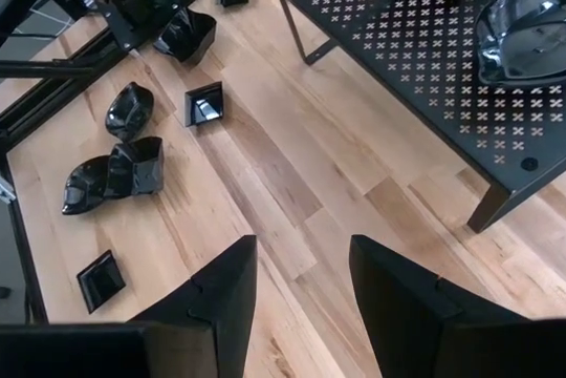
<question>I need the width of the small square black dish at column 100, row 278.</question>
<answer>5.9 centimetres</answer>
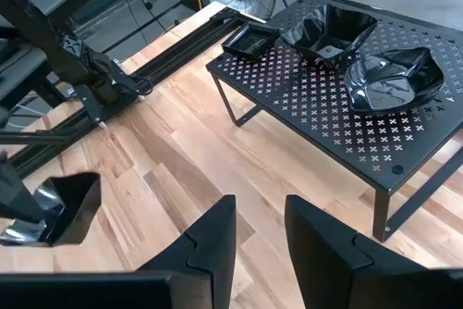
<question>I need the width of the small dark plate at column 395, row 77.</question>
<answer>9.0 centimetres</answer>
